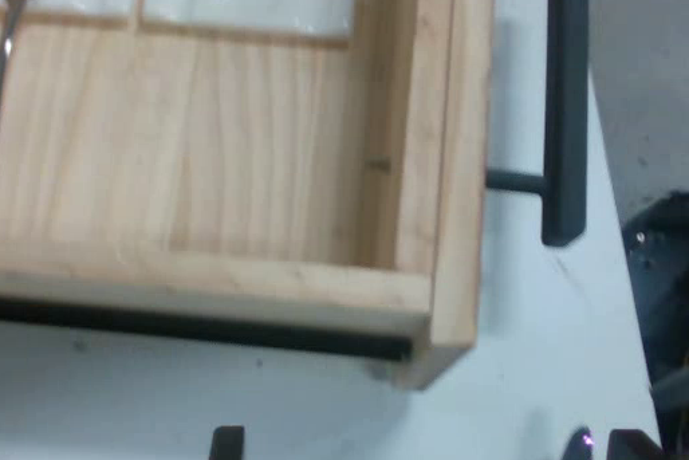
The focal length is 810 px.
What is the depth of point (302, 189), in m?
0.41
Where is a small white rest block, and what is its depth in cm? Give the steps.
Pixel: (315, 10)
Edges: (144, 11), (353, 11)
Size in the image = 353 − 144 = 209 px
Real size ≈ 11.1 cm
Distance = focal length × real size ÷ size in the image = 810 × 11.1 ÷ 209 = 43.0 cm
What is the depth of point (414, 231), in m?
0.30
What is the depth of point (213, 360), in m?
0.39
